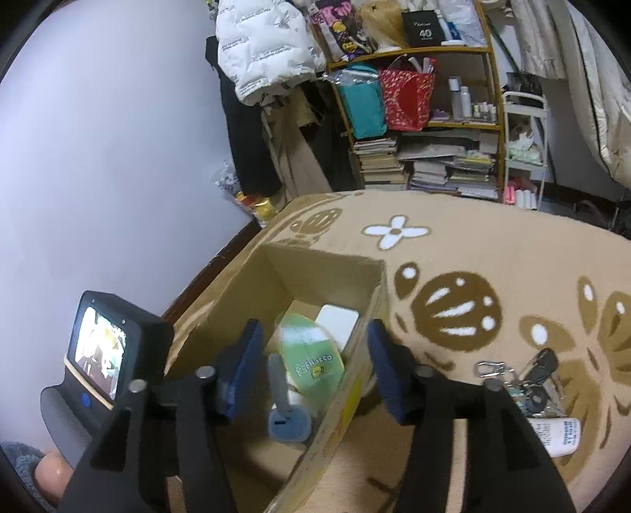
> Let me know the depth of point (349, 215). In inches, please. Answer in a sentence.
Measured from the camera, point (349, 215) is 18.5 in away.
> Find the difference in distance from the camera, point (344, 344) versus the power bank seen at (287, 418). In inches, please. Answer in a sentence.
The camera's distance to point (344, 344) is greater than its distance to the power bank seen at (287, 418) by 4.9 in.
> does point (330, 237) exceed 30 in in distance from the camera
no
